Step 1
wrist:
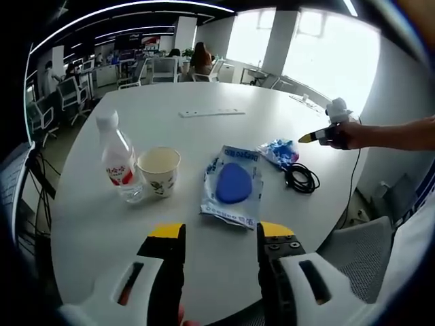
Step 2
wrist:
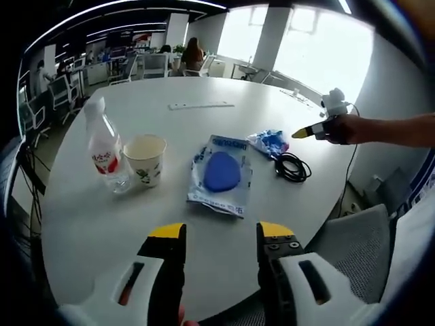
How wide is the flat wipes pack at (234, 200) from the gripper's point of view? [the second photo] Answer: 5 inches
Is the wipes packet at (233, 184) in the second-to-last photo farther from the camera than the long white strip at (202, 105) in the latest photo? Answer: no
